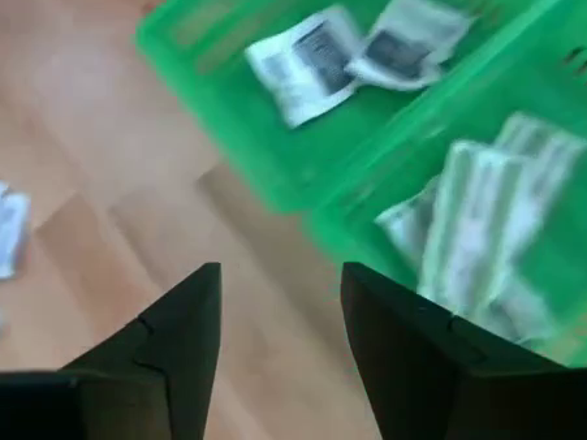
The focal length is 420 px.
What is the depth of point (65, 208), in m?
0.248
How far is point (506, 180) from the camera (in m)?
0.192
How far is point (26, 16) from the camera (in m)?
0.282
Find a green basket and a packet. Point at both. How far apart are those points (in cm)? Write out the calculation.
Green basket: at (232, 8), depth ≈ 21.2 cm
Packet: at (298, 60), depth ≈ 22.3 cm
Gap in the image plane ≈ 4.2 cm
Depth gap = 22.3 − 21.2 = 1.1 cm
Distance = √(gap in the image plane² + depth gap²) = √(4.2² + 1.1²) = 4.3 cm
